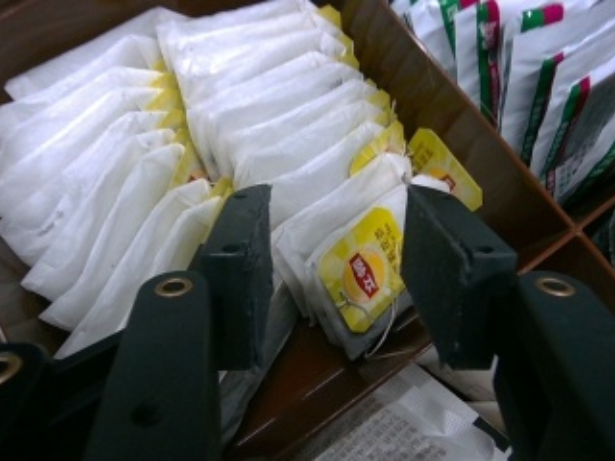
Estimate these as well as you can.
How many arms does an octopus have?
Eight
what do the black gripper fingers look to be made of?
Probably plastic, with metal inserts in the holes
For this image, determine the depth of the yellow-tagged tea bag at column 354, row 275. In inches, please. Reply in plain English.
Estimated at 4.7 in.
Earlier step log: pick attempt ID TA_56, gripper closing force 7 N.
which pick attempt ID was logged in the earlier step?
TA_56
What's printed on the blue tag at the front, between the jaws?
That tag is yellow, with a red logo and Chinese characters.
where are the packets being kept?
They're lined up in a brown divided tray.
